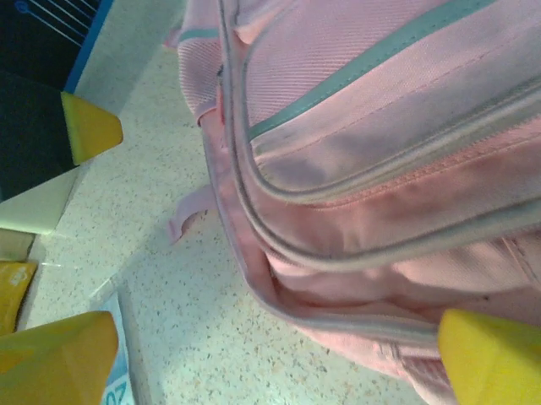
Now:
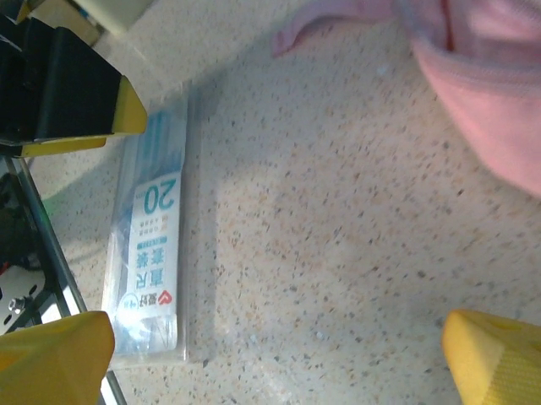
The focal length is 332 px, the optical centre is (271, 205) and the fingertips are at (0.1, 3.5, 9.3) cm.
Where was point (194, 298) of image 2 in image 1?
out of view
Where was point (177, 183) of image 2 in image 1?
[128, 385]
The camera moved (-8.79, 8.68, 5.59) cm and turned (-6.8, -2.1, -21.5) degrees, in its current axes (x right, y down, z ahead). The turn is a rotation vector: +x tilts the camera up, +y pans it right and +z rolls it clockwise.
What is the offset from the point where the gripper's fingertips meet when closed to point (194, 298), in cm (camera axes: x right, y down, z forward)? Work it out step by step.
Same point in image 1: out of view, so can't triangulate
Depth ~ 22.4 cm
Right of the camera = (x - centre x) * depth / focal length = (194 - 271) * 22.4 / 332 = -5.2 cm
Down from the camera = (y - centre y) * depth / focal length = (298 - 205) * 22.4 / 332 = 6.3 cm
From the fingertips = (right, down, depth) - fingertips = (-5.2, 6.3, 22.4) - (0.1, 3.5, 9.3) = (-5.3, 2.8, 13.1) cm
Between the fingers? no
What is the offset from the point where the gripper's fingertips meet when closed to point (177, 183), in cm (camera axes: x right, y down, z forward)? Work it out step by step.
Same point in image 1: (128, 385)
Lens distortion: small
With the camera's turn undone = (128, 385) rotated by (6.8, 2.1, 21.5) degrees = (103, 278)
Disparity in y = 278 - 183 = 95 px
Pixels from centre = 278 - 205 = 73 px
Depth = (focal length * move down - pixels from centre * move ahead) / disparity = (332 * 8.68 - 73 * 5.59) / 95 = (2881.76 - 408.07) / 95 = 2473.69 / 95 = 26.0 cm
Right of the camera = (x - centre x) * depth / focal length = (177 - 271) * 26.0 / 332 = -7.4 cm
Down from the camera = (y - centre y) * depth / focal length = (183 - 205) * 26.0 / 332 = -1.7 cm
From the fingertips = (right, down, depth) - fingertips = (-7.4, -1.7, 26.0) - (0.1, 3.5, 9.3) = (-7.5, -5.2, 16.7) cm
Between the fingers? no
